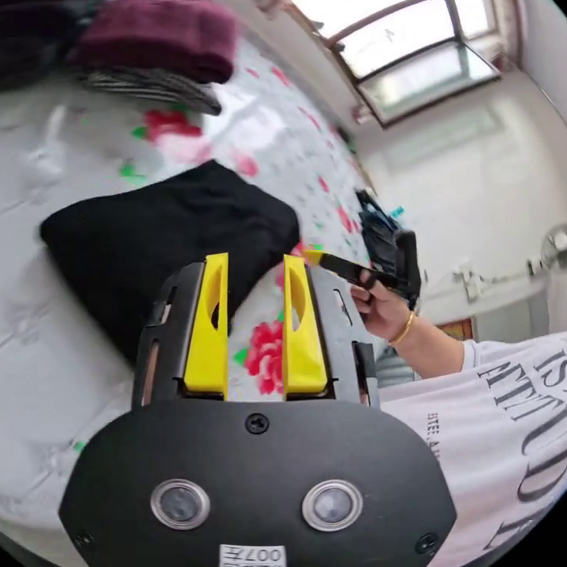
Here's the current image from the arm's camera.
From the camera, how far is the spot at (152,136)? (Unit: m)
Close to 0.275 m.
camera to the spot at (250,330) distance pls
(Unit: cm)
Maybe 36.1 cm.
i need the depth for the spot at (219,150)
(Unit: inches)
It's 16.1 in away.
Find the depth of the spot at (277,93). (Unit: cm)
Estimated at 89.2 cm.
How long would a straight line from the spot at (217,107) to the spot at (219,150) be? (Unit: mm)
Around 103 mm.
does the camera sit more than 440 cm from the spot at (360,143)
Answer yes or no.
No
